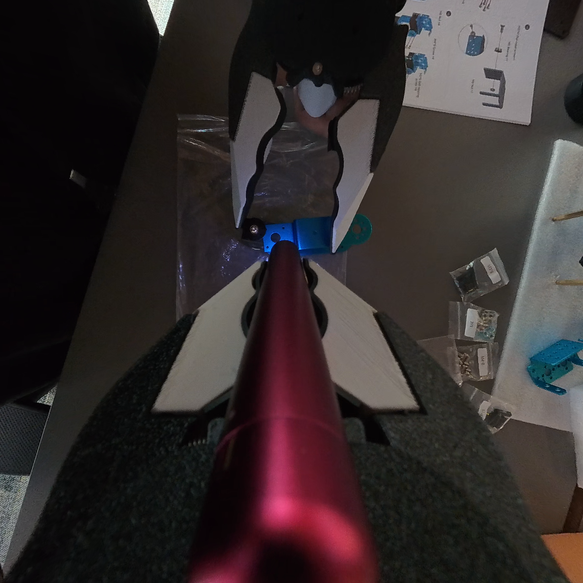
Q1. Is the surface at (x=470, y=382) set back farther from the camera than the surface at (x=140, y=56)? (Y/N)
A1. Y

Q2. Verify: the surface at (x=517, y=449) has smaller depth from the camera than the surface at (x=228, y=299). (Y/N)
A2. N

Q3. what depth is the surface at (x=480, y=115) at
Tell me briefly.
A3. Estimated at 277mm.

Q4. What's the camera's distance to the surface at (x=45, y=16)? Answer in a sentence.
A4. The camera is 156mm from the surface at (x=45, y=16).

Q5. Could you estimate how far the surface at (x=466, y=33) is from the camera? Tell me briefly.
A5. Estimated at 271mm.

